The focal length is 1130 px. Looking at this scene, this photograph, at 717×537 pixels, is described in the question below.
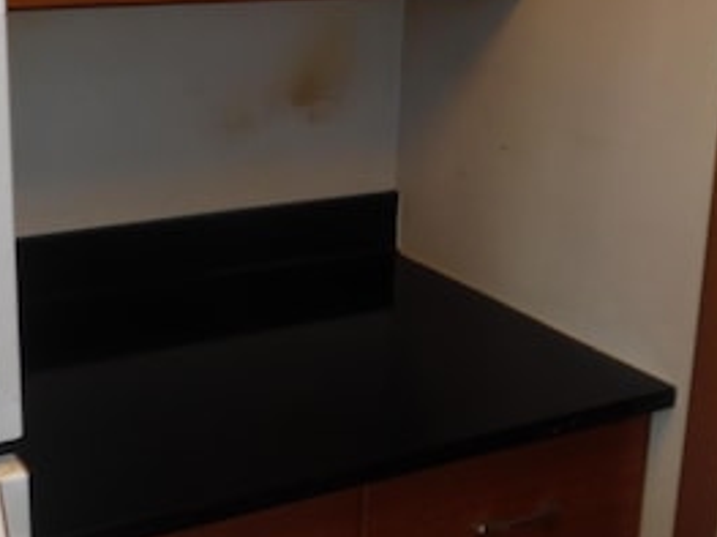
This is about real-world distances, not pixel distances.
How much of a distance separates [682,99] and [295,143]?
0.63m

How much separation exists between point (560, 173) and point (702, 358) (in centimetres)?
30

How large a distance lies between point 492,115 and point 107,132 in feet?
1.76

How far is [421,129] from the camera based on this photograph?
1.74 meters

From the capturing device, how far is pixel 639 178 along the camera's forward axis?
1356mm

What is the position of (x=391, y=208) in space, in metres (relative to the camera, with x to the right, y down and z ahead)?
(0.05, -0.10, 1.82)

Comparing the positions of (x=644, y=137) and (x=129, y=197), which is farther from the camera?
(x=129, y=197)

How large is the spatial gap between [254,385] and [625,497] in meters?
0.48

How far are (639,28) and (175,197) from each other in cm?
69

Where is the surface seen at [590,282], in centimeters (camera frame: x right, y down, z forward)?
(29, 1, 147)

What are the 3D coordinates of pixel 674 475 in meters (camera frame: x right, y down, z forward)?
(0.38, 0.25, 1.41)

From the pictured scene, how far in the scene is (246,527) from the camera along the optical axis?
1162 mm

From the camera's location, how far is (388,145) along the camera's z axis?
1.80 meters

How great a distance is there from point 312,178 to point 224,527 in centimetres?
72

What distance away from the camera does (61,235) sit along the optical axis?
153 centimetres

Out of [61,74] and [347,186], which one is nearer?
[61,74]

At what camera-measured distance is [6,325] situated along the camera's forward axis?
0.86m

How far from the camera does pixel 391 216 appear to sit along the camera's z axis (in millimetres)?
1824

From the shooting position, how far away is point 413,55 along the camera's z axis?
1726mm

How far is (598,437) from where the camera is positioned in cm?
138
